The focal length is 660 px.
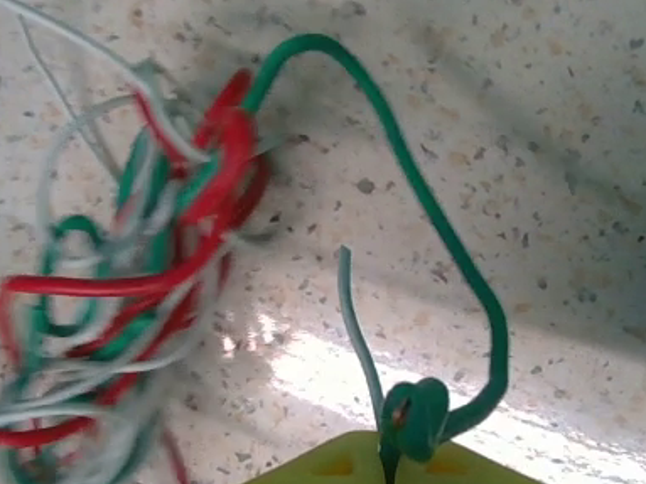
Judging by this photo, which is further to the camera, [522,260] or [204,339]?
[204,339]

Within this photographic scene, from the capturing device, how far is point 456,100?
130 mm

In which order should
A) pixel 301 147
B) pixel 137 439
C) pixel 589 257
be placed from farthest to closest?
pixel 137 439
pixel 301 147
pixel 589 257

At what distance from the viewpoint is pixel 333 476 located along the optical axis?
0.08m

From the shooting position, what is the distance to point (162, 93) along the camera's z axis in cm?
15.5

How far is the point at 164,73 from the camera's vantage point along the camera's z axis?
0.15 m

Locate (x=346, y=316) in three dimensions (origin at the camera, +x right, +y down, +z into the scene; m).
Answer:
(0.005, 0.016, 0.148)

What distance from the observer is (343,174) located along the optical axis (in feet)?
0.47

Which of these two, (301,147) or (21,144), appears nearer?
(301,147)

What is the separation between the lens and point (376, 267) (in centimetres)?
14.3

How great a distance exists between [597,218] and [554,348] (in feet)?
0.09

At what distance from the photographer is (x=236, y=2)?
5.71 inches

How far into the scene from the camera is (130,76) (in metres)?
0.15

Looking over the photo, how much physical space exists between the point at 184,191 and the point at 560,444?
0.306 ft

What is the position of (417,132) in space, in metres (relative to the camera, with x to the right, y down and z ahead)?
(0.019, -0.022, 0.134)

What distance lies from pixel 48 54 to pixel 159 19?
34 millimetres

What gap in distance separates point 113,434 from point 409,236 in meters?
0.09

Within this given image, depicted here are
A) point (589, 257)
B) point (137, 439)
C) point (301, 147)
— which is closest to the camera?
point (589, 257)

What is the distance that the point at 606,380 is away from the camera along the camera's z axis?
12.7cm

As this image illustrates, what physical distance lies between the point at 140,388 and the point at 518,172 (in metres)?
0.10

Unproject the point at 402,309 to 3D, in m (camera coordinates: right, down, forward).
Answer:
(0.017, 0.014, 0.142)

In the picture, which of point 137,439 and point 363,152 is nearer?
point 363,152
